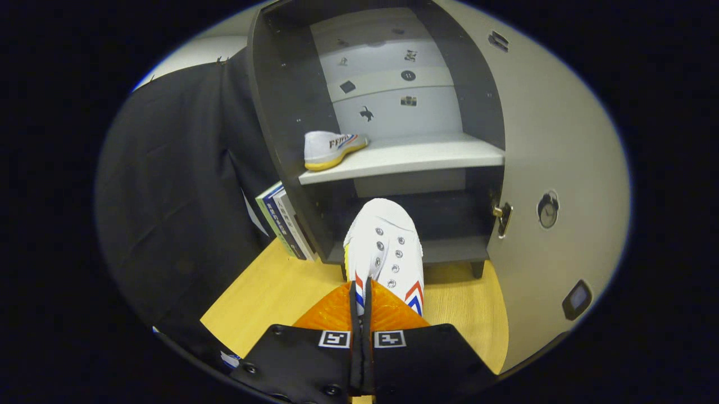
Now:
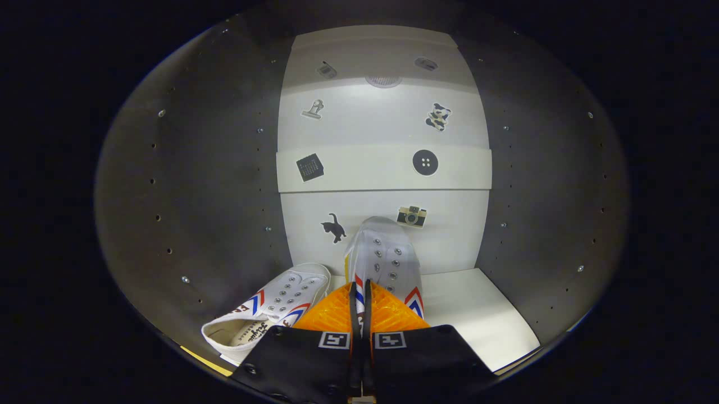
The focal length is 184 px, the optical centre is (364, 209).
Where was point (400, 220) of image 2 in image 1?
[402, 103]
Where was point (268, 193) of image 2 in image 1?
[326, 104]
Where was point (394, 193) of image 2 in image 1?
[395, 91]
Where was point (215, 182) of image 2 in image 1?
[307, 90]
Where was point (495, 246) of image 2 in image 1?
[463, 114]
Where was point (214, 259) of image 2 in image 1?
[311, 117]
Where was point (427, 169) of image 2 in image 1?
[410, 78]
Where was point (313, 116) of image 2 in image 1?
[343, 65]
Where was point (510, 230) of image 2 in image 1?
[464, 101]
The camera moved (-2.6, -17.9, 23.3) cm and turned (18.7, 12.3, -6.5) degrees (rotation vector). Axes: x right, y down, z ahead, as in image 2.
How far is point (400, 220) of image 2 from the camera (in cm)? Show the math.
In image 1: (402, 103)
Lens distortion: too large to triangulate
Estimated depth ≈ 26.9 cm
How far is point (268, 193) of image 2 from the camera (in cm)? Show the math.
In image 1: (326, 104)
Lens distortion: too large to triangulate
Estimated depth ≈ 24.1 cm
